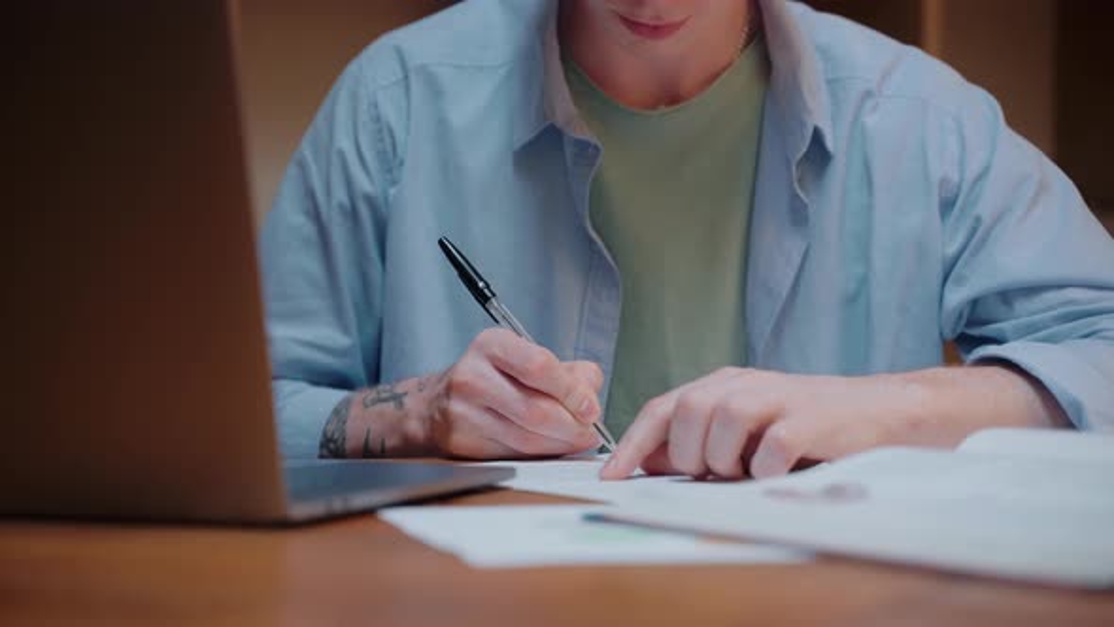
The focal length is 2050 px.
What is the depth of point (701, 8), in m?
1.586
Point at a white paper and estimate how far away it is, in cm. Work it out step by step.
Pixel: (565, 539)
Opposite edges: (380, 516), (807, 558)
Apparent span = sqrt((807 - 380)^2 + (558 - 516)^2) = 429 px
Actual span ≈ 19.2 cm
Distance from the camera = focal length * actual span / apparent span = 2050 * 19.2 / 429 = 91.7 cm
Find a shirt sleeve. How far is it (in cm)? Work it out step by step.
Pixel: (325, 263)
Opposite edges: (303, 456), (355, 63)
Apparent span = sqrt((355 - 303)^2 + (456 - 63)^2) = 396 px
Actual span ≈ 30.7 cm
Distance from the camera = focal length * actual span / apparent span = 2050 * 30.7 / 396 = 158.9 cm
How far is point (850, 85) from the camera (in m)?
1.615
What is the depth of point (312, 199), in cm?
160.1
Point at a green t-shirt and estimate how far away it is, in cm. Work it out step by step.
Pixel: (675, 225)
Opposite edges: (625, 429), (758, 40)
Apparent span = sqrt((758 - 625)^2 + (429 - 40)^2) = 411 px
Actual span ≈ 32.0 cm
Distance from the camera = focal length * actual span / apparent span = 2050 * 32.0 / 411 = 159.6 cm
